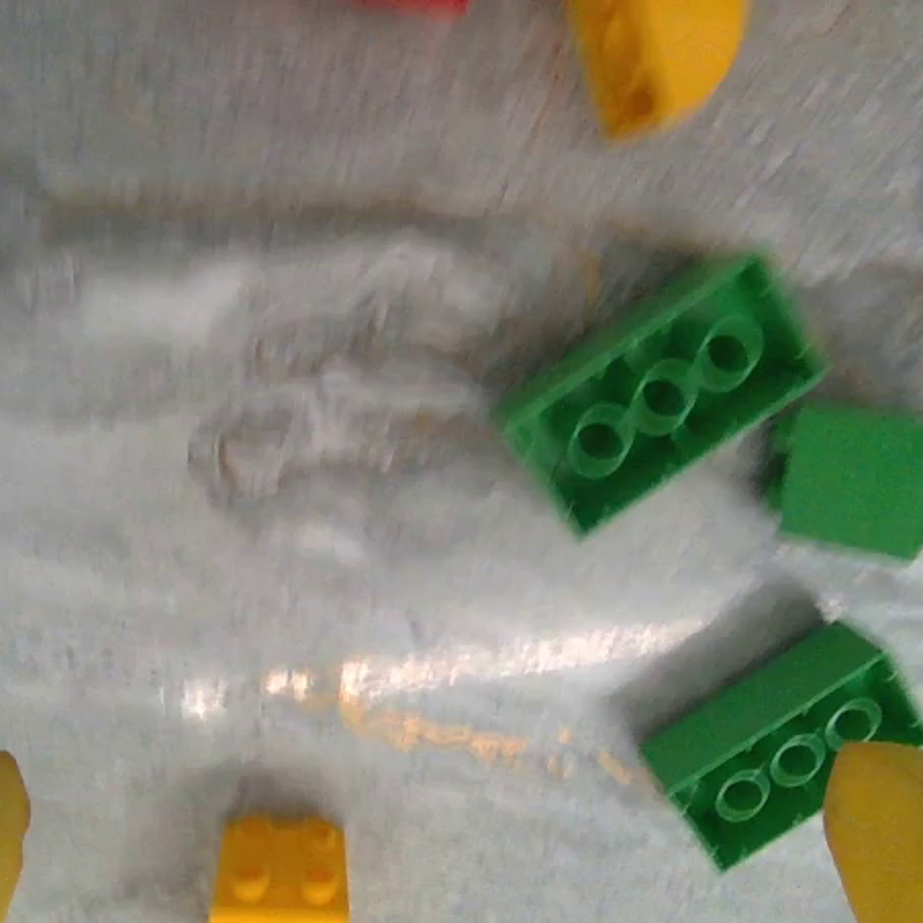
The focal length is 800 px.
From the camera's view, which side of the gripper is the green brick at pixel (742, 764) on, right or left? Format: JSON
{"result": "right"}
If the arm picks up the orange-yellow brick at pixel (280, 917) and sets it down on the green brick at pixel (742, 764), is its sideways motion in the image rightward? Format: JSON
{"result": "yes"}
Facing the lens head-on, would the orange-yellow brick at pixel (280, 917) be off to your left or right? Format: JSON
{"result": "right"}
